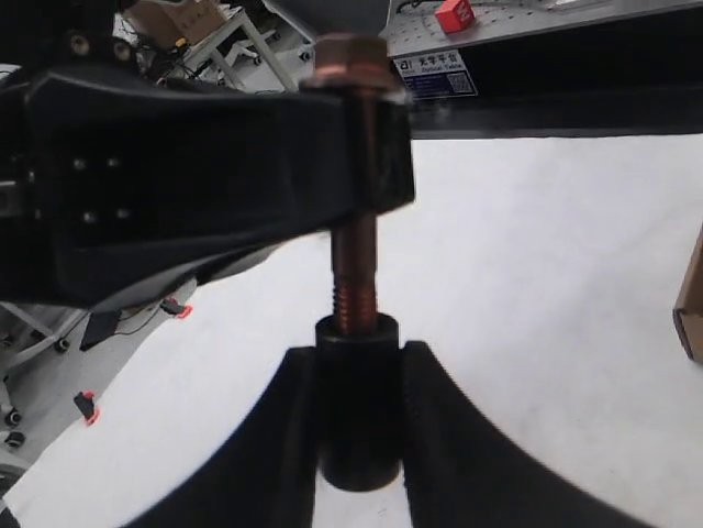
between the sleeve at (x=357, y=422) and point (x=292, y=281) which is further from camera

My answer is point (x=292, y=281).

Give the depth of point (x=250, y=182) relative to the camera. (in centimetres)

10.9 centimetres.

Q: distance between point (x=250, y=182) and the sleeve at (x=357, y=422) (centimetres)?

~5.2 centimetres

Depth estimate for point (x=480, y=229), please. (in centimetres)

The camera is 51.1 centimetres from point (x=480, y=229).

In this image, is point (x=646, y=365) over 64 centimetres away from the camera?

no

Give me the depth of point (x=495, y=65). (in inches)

The depth is 27.4 inches.

